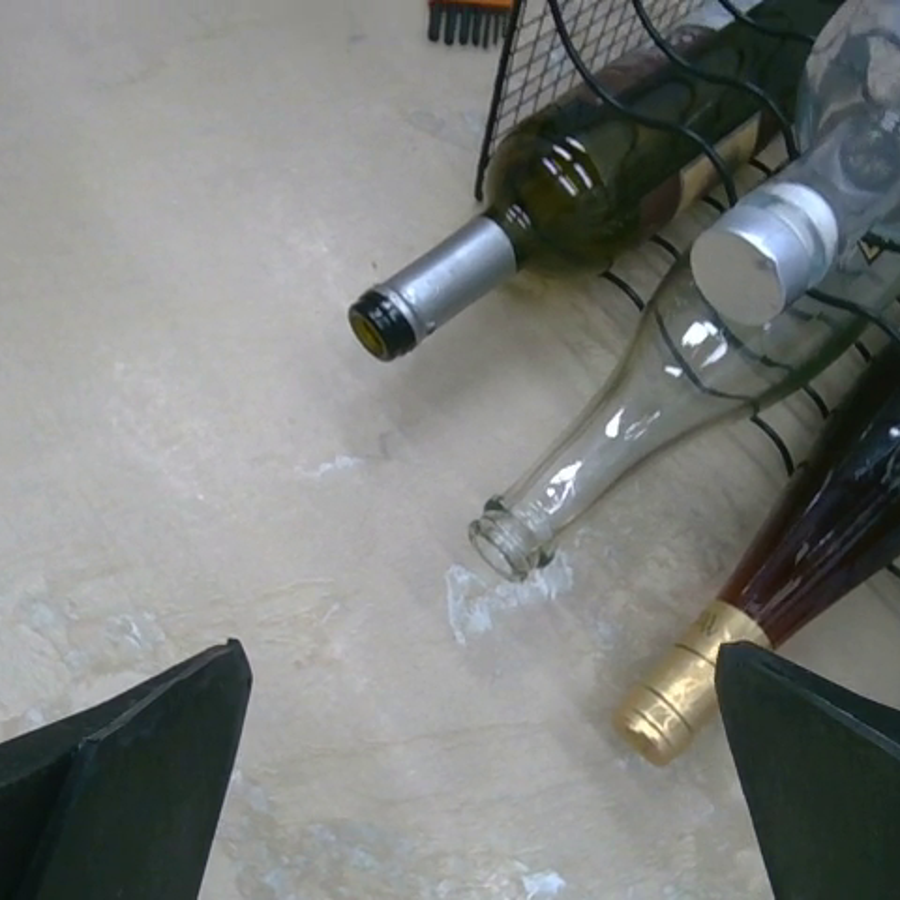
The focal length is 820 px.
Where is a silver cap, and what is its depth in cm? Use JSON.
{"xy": [764, 252], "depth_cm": 22.1}
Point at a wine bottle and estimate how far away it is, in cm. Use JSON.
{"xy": [840, 529], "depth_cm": 32.3}
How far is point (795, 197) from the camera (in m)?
0.230
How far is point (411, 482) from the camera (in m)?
0.356
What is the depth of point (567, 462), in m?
0.307
